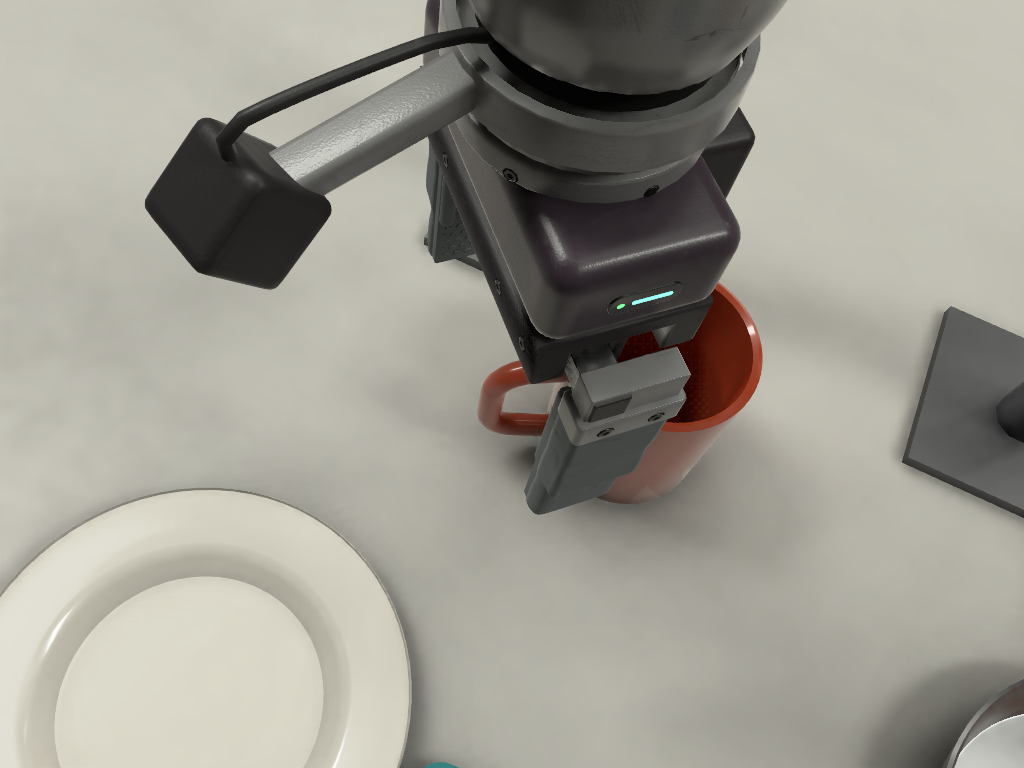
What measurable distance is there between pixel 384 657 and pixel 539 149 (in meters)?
0.27

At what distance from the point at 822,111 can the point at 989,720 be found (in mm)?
356

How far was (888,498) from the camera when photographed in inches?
19.04

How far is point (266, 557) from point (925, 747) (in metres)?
0.30

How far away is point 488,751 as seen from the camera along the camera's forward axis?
40.9 cm

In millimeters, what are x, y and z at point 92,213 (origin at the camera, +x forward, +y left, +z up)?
(503, 216, 88)

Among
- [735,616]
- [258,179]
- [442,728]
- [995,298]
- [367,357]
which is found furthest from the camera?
[995,298]

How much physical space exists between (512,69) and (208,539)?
0.959 ft

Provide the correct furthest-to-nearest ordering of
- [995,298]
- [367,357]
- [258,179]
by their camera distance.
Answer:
[995,298] > [367,357] > [258,179]

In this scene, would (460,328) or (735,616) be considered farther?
(460,328)

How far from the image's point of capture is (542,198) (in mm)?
220

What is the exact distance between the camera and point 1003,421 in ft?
1.64

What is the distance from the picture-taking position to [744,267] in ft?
1.76

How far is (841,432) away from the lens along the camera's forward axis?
1.631ft

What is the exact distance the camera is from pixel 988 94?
0.62 meters

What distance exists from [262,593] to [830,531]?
268mm

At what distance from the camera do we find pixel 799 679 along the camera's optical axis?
0.44m

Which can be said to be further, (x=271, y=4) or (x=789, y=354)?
(x=271, y=4)

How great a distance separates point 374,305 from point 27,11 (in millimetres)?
275

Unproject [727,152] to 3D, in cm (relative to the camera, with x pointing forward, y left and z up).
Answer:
(24.8, -5.5, 5.9)

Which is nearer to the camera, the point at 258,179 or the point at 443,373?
the point at 258,179

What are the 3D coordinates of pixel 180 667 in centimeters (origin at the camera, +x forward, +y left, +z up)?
(41.0, 13.9, -11.9)

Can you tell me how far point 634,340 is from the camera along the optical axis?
47.2 centimetres
